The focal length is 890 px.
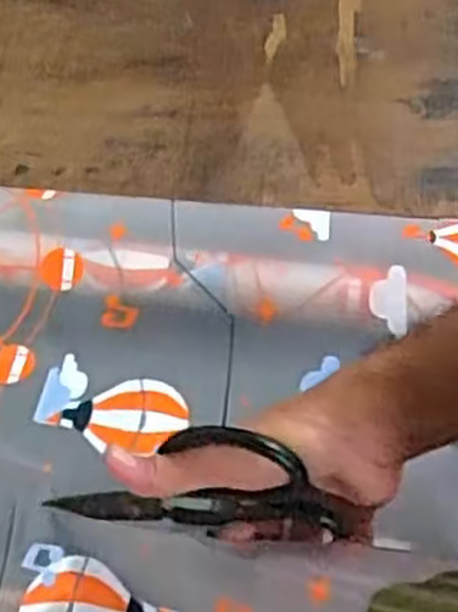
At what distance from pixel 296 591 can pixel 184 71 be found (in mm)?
462

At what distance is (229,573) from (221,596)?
1.4 cm

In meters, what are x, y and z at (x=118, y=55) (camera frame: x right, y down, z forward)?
(-0.100, -0.226, 0.777)

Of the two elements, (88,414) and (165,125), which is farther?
(165,125)

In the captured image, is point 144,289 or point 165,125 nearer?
point 144,289

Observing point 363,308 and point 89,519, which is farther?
point 363,308

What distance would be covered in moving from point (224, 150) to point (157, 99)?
0.079 m

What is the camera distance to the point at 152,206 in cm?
66.8

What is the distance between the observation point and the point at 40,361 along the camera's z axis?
2.098ft

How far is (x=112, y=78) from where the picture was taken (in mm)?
768

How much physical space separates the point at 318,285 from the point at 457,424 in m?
0.214

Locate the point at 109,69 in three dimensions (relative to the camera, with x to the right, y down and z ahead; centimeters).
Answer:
(-10.7, -21.2, 77.2)

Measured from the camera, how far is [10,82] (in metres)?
0.778

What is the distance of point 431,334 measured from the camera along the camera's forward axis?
43.0 centimetres

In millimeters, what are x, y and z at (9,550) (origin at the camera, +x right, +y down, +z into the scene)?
(-136, 147, 574)

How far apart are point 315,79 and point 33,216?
0.906ft

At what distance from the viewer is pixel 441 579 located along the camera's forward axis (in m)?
0.451

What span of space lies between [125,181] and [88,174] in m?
0.033

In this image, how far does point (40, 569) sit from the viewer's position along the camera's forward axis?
1.855 feet

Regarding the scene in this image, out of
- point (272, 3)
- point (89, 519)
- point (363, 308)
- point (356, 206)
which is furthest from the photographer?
point (272, 3)

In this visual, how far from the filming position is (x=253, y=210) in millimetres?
670

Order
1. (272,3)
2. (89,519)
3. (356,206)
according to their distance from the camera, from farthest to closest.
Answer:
(272,3) > (356,206) > (89,519)

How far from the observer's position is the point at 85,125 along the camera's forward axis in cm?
75.1
